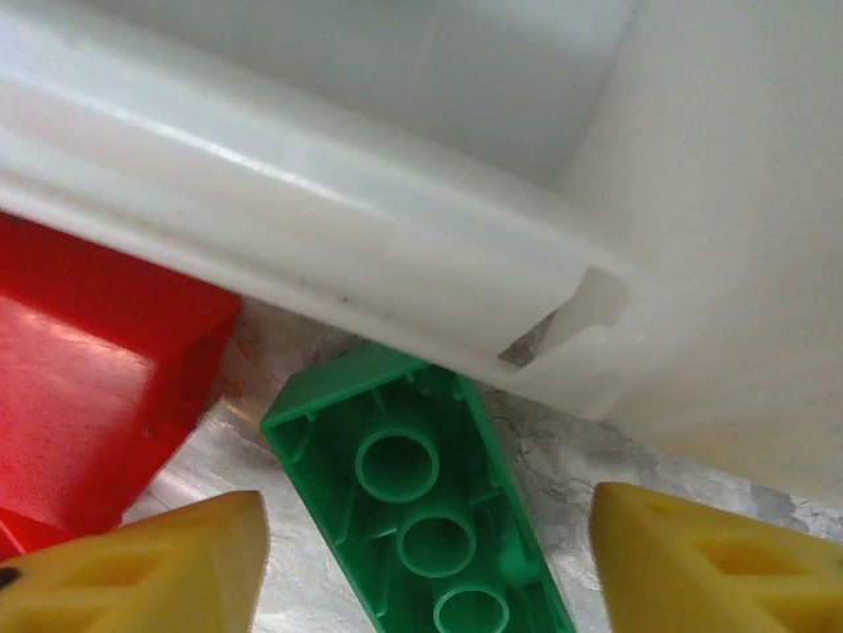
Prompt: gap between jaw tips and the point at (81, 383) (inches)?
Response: The straight-line distance between the gripper tips and the point at (81, 383) is 2.3 inches.

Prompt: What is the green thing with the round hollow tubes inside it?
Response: An upside-down toy building brick

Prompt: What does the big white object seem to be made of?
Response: Plastic

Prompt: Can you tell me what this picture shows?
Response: A close-up from a gripper with yellow fingers shows a green toy brick lying hollow side up on a worn grey surface, beside a glossy red object and a white plastic container.

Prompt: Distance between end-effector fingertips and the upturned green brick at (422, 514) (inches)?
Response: The gap between the jaw tips and the upturned green brick at (422, 514) is about 0.4 inches.

